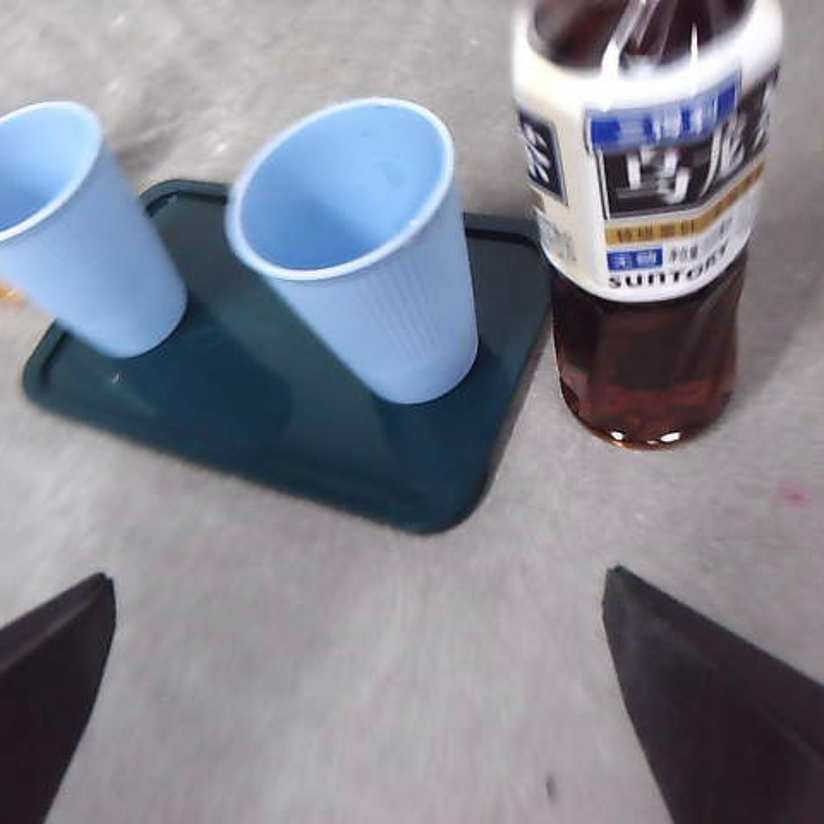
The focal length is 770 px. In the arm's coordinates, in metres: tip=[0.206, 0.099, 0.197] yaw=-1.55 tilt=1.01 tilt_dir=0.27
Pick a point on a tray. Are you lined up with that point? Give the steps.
Tray: pixel (311, 438)
Spot straight below the gripper: (549, 777)
Error right in the picture: about -0.086 m
Error up in the picture: about 0.143 m
Picture right, in the arm's axes = (cos(yaw), sin(yaw)) = (cos(-1.55), sin(-1.55)) = (0.021, -1.000)
Picture up, in the arm's axes = (-sin(yaw), cos(yaw)) = (1.000, 0.021)
Move = error right * picture right + error up * picture up = -0.086 * (0.021, -1.000) + 0.143 * (1.000, 0.021) = (0.141, 0.089) m
Target = tip + move = (0.206, 0.099) + (0.141, 0.089) = (0.347, 0.188) m
Length of the move = sqrt(0.141^2 + 0.089^2) = 0.167 m
Lined up (within 0.02 m)? 0.167 >= 0.02, so no
